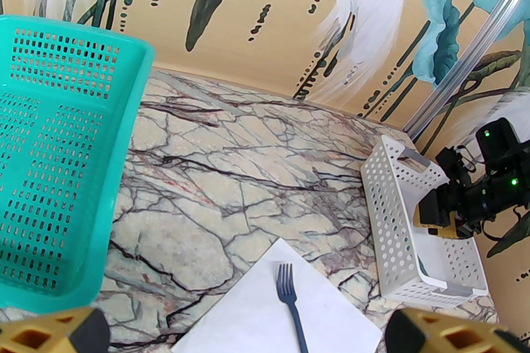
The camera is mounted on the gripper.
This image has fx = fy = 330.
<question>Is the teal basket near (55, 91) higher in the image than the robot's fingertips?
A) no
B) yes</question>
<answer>B</answer>
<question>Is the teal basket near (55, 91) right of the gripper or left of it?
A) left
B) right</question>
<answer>A</answer>
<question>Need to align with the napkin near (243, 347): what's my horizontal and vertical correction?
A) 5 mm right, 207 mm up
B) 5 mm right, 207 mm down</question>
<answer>B</answer>
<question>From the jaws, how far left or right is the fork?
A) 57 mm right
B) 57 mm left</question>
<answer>A</answer>
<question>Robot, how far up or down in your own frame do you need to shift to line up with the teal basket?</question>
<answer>7 mm up</answer>
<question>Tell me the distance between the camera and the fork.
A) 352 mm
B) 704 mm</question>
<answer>A</answer>
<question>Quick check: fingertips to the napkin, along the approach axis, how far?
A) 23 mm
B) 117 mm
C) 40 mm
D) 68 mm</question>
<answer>B</answer>
